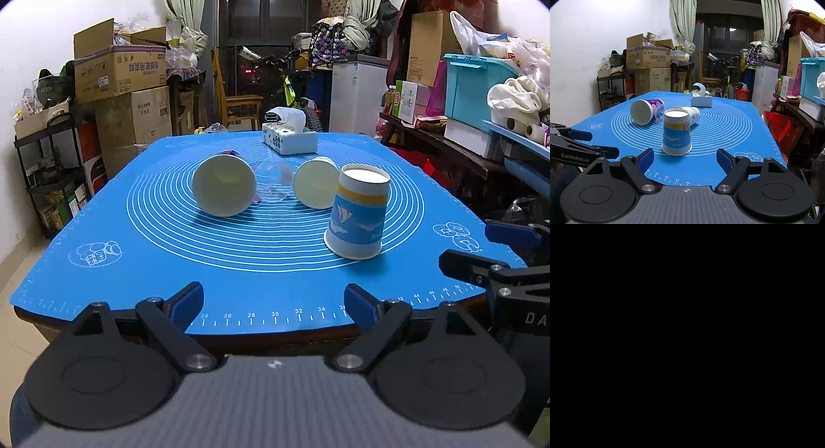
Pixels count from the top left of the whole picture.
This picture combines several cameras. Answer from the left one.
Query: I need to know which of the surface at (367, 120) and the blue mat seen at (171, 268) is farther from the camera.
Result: The surface at (367, 120)
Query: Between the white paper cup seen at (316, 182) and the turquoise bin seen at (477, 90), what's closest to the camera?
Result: The white paper cup
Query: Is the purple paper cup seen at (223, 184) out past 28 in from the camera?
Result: Nope
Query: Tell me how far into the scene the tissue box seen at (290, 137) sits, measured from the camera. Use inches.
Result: Approximately 21.1 in
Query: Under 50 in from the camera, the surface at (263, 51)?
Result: Nope
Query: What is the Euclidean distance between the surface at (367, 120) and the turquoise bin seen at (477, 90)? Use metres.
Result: Approximately 1.006 m
